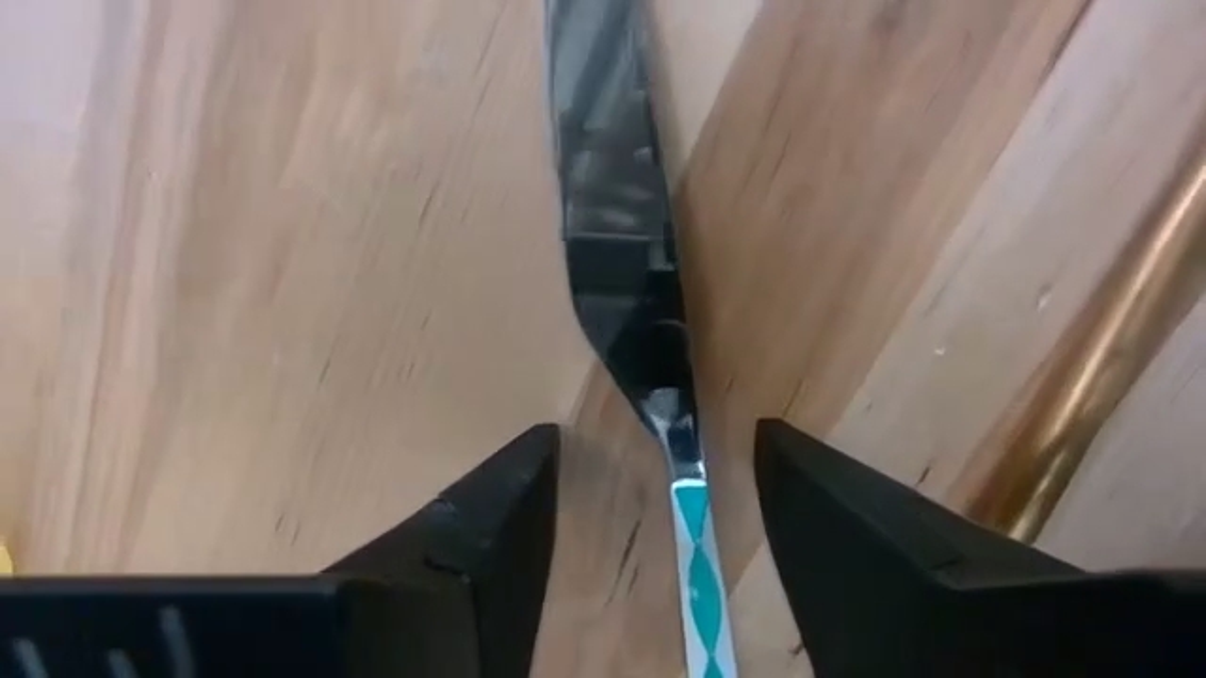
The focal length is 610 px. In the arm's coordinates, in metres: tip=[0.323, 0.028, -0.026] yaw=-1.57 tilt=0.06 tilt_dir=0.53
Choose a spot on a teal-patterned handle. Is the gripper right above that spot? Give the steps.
Teal-patterned handle: at (694, 565)
Where the gripper would land: (663, 450)
Error right in the image ≈ 0.004 m
Error up in the image ≈ -0.015 m
Image right, in the arm's axes = (cos(yaw), sin(yaw)) = (cos(-1.57), sin(-1.57)) = (0.001, -1.000)
Image up, in the arm's axes = (-sin(yaw), cos(yaw)) = (1.000, 0.001)
Move = error right * image right + error up * image up = 0.004 * (0.001, -1.000) + (-0.015) * (1.000, 0.001) = (-0.015, -0.004) m
New position = tip + move = (0.323, 0.028) + (-0.015, -0.004) = (0.308, 0.024) m
Distance to move = sqrt((-0.015)^2 + (-0.004)^2) = 0.016 m
Lined up (within 0.02 m)? 0.016 < 0.02, so yes
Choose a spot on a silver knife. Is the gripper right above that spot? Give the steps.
Silver knife: at (613, 208)
Where the gripper would land: (663, 450)
Error right in the image ≈ -0.009 m
Error up in the image ≈ 0.044 m
Image right, in the arm's axes = (cos(yaw), sin(yaw)) = (cos(-1.57), sin(-1.57)) = (0.001, -1.000)
Image up, in the arm's axes = (-sin(yaw), cos(yaw)) = (1.000, 0.001)
Move = error right * image right + error up * image up = -0.009 * (0.001, -1.000) + 0.044 * (1.000, 0.001) = (0.044, 0.009) m
New position = tip + move = (0.323, 0.028) + (0.044, 0.009) = (0.367, 0.037) m
Distance to move = sqrt(0.044^2 + 0.009^2) = 0.045 m
Lined up (within 0.02 m)? 0.045 >= 0.02, so no
